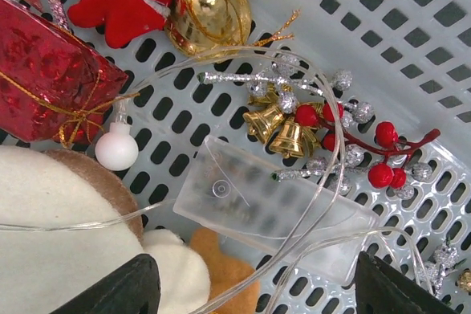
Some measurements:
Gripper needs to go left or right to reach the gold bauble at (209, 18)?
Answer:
Left.
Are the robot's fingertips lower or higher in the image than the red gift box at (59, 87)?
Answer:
Lower.
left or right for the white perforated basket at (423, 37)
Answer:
Right.
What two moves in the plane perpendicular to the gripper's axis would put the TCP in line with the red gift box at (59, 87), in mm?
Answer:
61 mm left, 51 mm up.
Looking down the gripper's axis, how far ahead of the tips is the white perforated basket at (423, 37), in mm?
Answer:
44 mm.
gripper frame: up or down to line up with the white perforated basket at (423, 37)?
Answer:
Up.
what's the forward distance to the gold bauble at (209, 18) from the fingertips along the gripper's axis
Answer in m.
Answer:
0.049 m.
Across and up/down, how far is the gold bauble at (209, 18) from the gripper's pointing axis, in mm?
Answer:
18 mm left, 69 mm up.
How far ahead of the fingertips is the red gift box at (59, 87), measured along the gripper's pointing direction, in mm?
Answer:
22 mm.
